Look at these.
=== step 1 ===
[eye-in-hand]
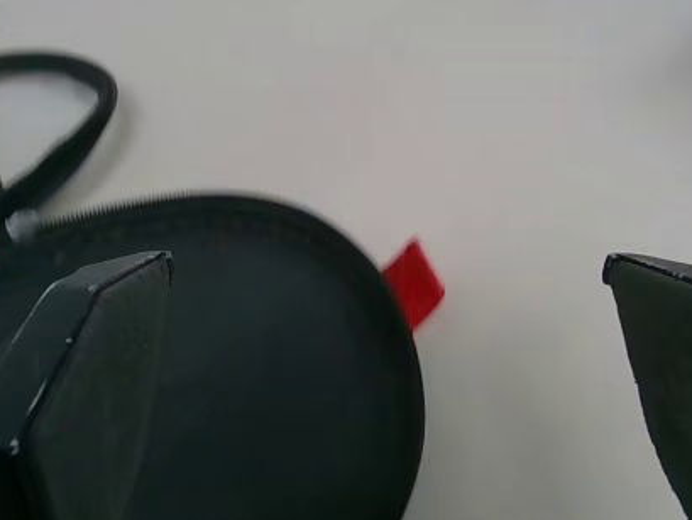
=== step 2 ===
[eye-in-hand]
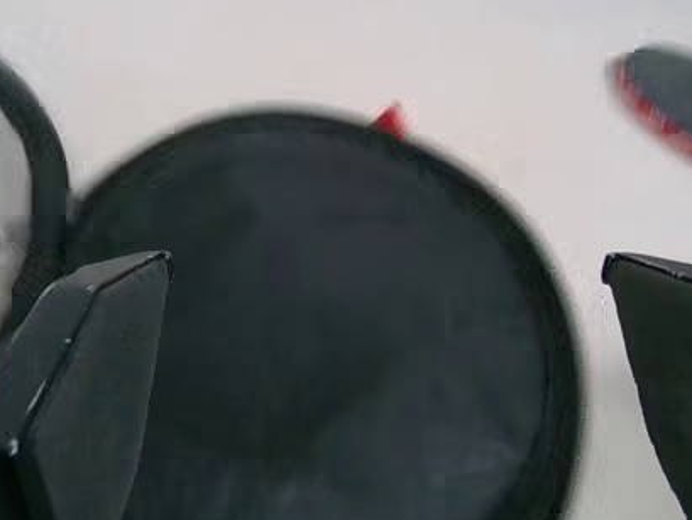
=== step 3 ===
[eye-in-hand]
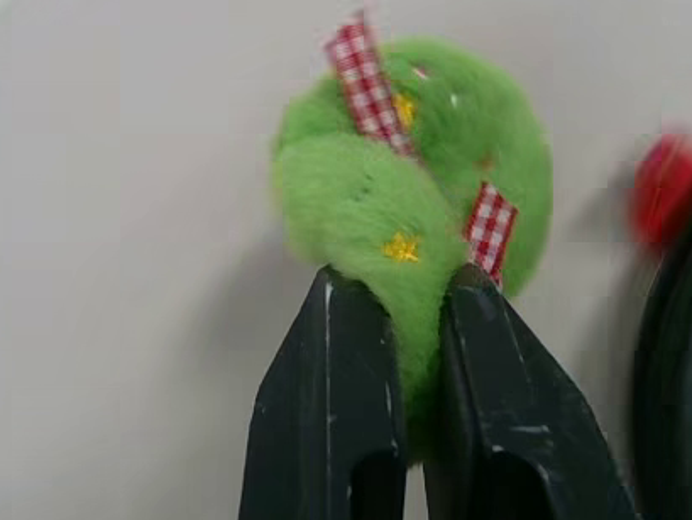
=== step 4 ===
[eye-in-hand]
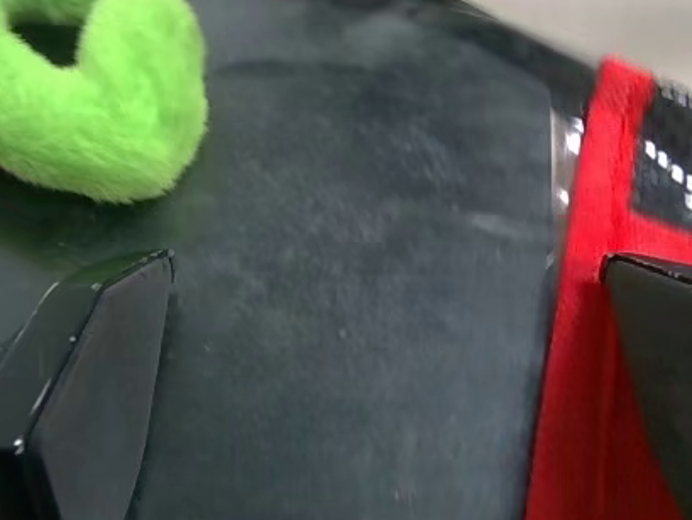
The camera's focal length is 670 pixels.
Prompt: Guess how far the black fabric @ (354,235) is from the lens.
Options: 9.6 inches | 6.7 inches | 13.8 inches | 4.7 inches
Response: 4.7 inches

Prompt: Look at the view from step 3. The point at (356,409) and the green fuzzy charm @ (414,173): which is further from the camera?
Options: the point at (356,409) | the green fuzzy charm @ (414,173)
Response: the green fuzzy charm @ (414,173)

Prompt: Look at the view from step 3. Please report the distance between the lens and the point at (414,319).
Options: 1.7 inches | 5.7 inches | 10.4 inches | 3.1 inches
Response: 3.1 inches

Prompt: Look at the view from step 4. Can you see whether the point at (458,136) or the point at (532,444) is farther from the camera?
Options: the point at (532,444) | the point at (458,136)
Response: the point at (458,136)

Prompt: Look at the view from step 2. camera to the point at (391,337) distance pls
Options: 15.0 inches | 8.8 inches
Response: 8.8 inches

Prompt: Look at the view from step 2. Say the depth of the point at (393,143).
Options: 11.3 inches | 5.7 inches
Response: 11.3 inches

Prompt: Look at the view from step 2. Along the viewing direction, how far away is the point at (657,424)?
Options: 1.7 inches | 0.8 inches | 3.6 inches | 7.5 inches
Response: 3.6 inches

